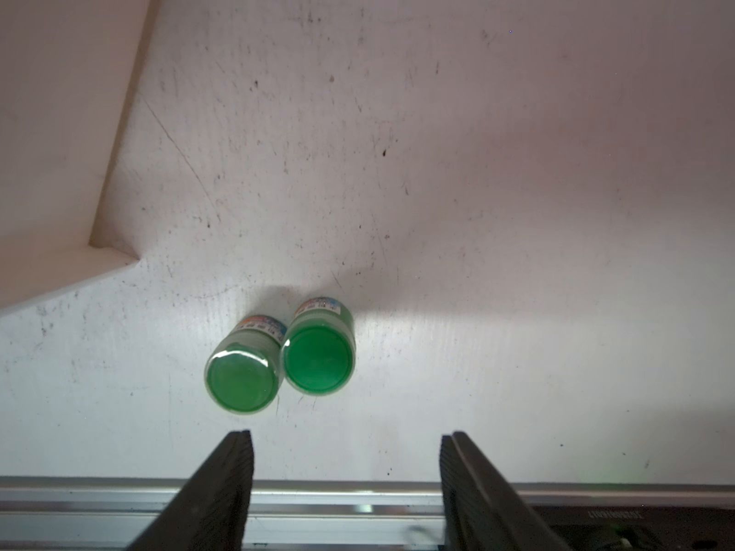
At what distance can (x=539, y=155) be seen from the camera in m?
0.15

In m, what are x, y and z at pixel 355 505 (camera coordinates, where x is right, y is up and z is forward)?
(-0.008, -0.138, 0.198)

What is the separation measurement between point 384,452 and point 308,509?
0.209 feet

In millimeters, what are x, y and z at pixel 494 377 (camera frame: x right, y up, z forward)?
(72, -54, 180)

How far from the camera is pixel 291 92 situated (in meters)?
0.14

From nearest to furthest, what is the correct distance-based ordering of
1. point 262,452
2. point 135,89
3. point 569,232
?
1. point 135,89
2. point 569,232
3. point 262,452

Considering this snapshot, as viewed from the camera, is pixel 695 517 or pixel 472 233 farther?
pixel 695 517

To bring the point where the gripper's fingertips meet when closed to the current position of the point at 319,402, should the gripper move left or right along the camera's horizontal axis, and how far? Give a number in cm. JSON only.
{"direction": "left", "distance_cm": 2.4}

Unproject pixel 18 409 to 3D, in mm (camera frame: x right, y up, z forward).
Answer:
(-205, -74, 170)

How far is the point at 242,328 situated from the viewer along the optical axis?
147 mm

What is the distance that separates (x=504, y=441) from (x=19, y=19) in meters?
0.27

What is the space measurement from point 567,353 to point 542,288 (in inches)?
1.61

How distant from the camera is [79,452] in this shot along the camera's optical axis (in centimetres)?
17.9

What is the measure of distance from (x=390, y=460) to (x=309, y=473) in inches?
2.01

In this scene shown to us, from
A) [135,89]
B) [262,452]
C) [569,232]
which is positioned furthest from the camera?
[262,452]

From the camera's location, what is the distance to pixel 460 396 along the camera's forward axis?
18.3cm

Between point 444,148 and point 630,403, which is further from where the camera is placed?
point 630,403

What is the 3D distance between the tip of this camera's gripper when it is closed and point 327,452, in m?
0.11

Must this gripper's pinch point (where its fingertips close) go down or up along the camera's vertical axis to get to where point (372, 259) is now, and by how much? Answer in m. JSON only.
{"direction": "up", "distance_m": 0.058}

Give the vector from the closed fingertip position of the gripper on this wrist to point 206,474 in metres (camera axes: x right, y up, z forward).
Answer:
(-0.035, 0.006, -0.022)

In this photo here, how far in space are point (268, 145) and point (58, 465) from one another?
224 mm

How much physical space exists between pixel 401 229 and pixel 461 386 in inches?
3.66

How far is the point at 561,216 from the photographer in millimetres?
160

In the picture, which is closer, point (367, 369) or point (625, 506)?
point (367, 369)

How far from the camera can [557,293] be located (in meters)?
0.17

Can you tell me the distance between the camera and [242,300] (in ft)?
0.53

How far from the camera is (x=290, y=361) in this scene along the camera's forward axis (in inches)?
5.33
